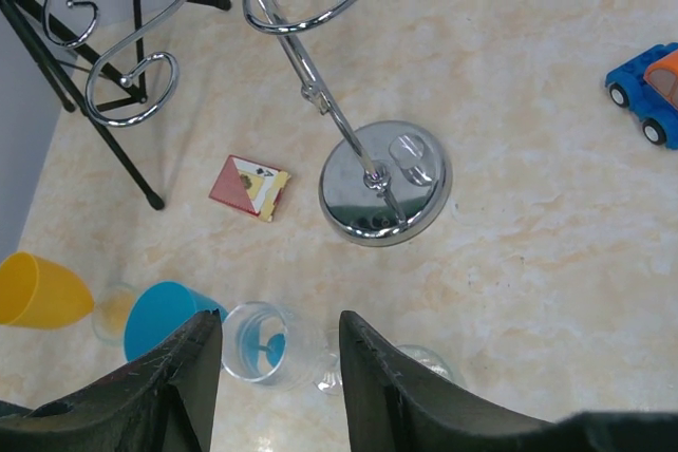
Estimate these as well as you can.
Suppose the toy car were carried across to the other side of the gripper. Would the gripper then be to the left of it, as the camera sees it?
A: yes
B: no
B
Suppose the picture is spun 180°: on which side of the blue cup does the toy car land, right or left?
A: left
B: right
A
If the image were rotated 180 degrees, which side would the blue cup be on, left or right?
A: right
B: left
A
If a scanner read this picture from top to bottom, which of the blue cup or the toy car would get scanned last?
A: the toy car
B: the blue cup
B
